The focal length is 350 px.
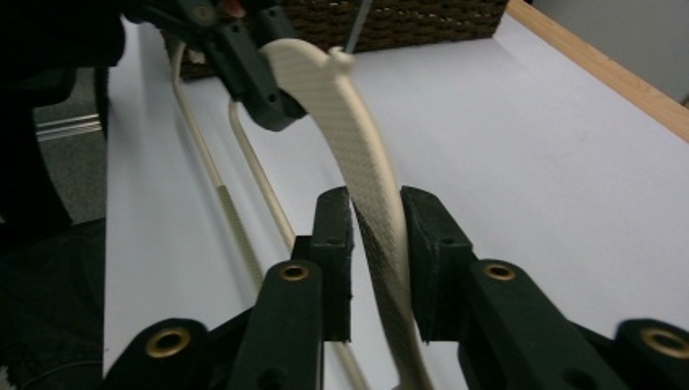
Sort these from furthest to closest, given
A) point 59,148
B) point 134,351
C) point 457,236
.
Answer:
point 59,148 → point 457,236 → point 134,351

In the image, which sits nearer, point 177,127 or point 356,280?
point 356,280

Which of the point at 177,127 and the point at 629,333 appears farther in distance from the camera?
the point at 177,127

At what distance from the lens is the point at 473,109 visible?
34.4 cm

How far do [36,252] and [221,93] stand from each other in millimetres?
234

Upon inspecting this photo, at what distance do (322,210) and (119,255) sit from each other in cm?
19.5

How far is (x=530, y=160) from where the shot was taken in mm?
305

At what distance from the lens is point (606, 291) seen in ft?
0.757

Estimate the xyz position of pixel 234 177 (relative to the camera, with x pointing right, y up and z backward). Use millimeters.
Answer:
(-84, 13, -273)

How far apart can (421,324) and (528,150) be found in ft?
0.917

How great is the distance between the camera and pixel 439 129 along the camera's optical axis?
323 millimetres

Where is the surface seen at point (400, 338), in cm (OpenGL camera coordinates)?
(1.5, -3.9, -9.4)

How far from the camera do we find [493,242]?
0.819 feet

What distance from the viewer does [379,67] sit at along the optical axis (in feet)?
1.251

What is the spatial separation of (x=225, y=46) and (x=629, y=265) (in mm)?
288

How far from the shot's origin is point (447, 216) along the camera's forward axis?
8.5cm

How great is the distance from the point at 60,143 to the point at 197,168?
1243 mm

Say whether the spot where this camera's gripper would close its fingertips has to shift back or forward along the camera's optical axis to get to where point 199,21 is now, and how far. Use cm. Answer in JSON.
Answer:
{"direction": "forward", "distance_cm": 2.1}

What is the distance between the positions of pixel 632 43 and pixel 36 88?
1.603 metres

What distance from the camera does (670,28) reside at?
1110 mm

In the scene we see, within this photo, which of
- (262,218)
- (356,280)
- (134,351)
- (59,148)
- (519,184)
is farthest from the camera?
(59,148)

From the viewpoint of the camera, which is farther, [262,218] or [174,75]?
[174,75]

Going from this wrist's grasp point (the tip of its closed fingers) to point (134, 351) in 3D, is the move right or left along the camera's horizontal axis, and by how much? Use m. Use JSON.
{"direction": "left", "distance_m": 0.042}

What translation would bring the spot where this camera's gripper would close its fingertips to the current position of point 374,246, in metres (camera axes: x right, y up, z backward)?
(0.000, -0.008, 0.015)

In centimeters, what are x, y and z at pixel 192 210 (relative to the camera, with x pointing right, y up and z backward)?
(-10.8, -1.1, -25.2)

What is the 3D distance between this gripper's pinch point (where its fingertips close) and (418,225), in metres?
0.030

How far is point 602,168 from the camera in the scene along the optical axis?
304mm
